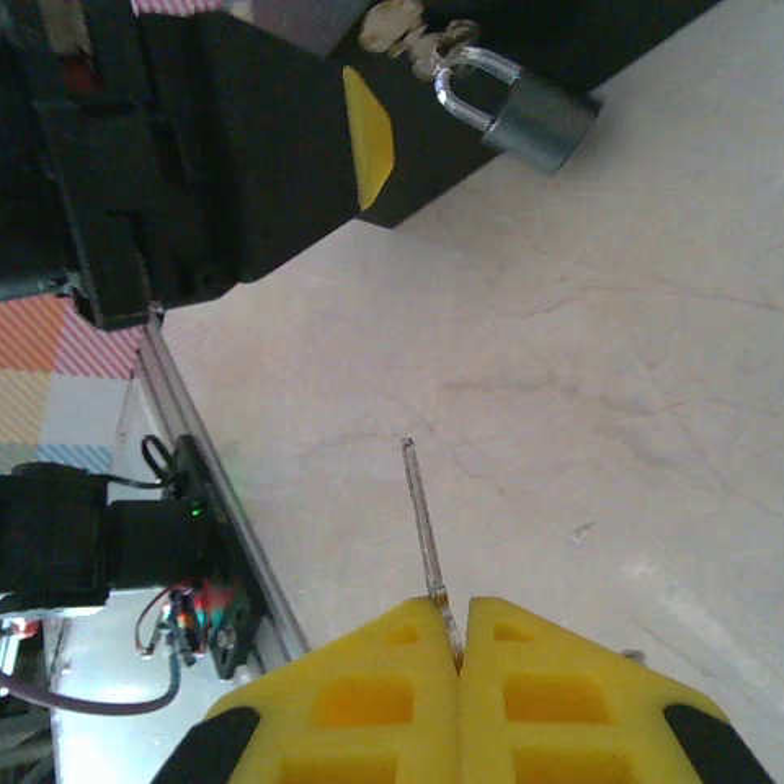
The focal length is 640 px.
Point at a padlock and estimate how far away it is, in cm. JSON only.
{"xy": [541, 123], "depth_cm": 20.7}
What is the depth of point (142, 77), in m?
0.125
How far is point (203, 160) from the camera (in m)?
0.145
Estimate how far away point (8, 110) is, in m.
0.123
